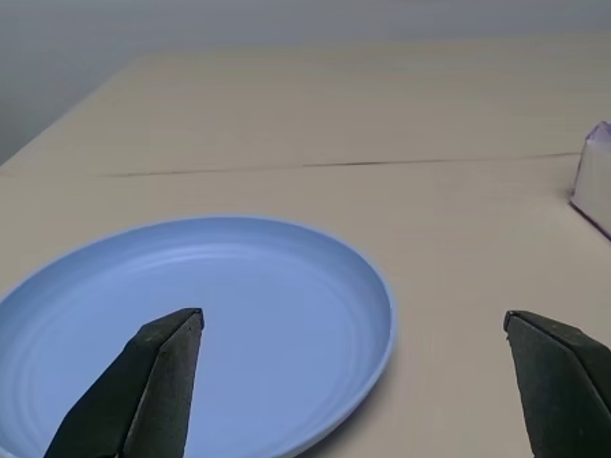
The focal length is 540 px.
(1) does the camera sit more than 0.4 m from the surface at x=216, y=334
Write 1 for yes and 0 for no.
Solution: 0
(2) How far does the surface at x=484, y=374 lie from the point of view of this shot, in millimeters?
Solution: Roughly 238 mm.
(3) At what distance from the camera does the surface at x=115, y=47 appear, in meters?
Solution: 1.345 m, roughly.
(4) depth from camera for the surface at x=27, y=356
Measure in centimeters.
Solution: Looks like 24.1 cm.
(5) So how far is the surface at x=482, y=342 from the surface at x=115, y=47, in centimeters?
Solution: Just about 132.1 cm.
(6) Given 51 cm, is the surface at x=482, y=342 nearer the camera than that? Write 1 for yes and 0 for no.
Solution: 1
